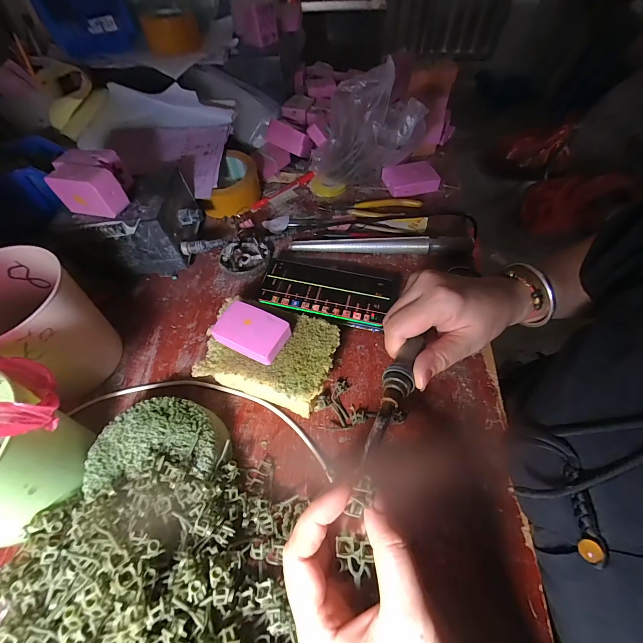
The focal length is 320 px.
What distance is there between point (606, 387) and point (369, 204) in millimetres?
402

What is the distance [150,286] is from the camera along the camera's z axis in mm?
425

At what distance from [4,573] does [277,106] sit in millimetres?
682

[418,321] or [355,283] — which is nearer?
[418,321]

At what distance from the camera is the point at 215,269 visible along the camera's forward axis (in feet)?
1.428

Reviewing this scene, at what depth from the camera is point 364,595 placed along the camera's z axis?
0.188 meters

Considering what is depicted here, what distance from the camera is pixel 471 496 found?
276 mm

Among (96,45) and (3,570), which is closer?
(3,570)

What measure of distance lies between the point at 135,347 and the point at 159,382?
0.202 ft

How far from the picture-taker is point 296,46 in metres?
0.628

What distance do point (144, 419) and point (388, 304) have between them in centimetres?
27.6

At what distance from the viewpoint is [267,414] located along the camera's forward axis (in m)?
0.321

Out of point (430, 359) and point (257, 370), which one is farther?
point (257, 370)

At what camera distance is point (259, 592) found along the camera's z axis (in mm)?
222

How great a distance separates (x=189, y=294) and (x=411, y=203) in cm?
36.2

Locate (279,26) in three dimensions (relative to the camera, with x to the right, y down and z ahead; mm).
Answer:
(-75, -525, 568)

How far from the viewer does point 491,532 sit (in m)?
0.262

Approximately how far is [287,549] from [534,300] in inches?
10.74

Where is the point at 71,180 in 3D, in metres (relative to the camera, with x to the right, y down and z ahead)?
(-0.266, -0.150, 0.340)

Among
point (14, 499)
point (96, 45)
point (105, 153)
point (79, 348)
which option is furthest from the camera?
point (96, 45)

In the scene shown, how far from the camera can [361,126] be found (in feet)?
1.272

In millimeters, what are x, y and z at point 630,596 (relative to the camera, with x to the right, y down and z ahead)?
(148, 132, 153)

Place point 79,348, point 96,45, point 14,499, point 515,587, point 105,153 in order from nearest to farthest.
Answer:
point 14,499, point 515,587, point 79,348, point 105,153, point 96,45
